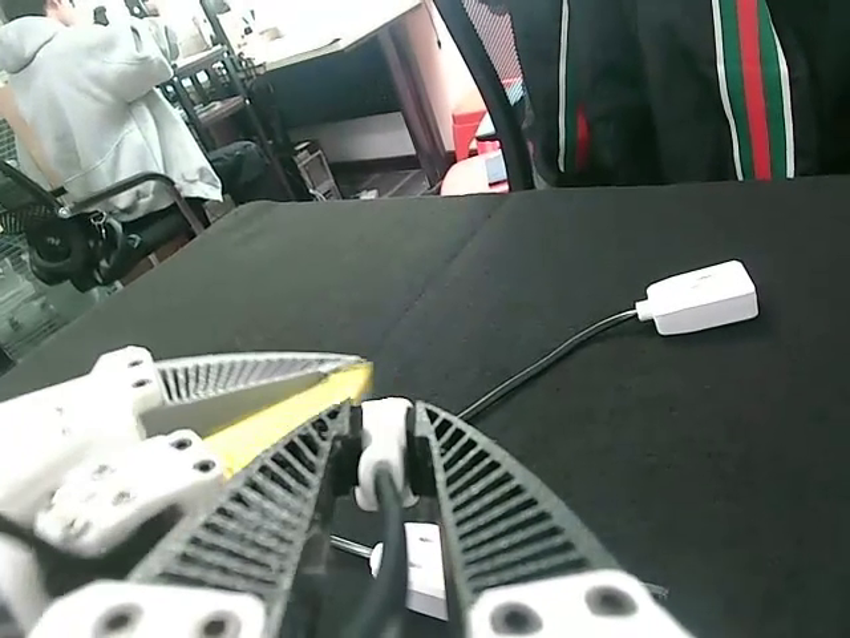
**Question:** Across, is the white plug at pixel (709, 298) bigger than 2 centimeters?
A. Yes
B. No
**Answer:** A. Yes

**Question:** What's the camera's distance to the white plug at pixel (709, 298)?
A. 53.4 centimeters
B. 29.7 centimeters
**Answer:** B. 29.7 centimeters

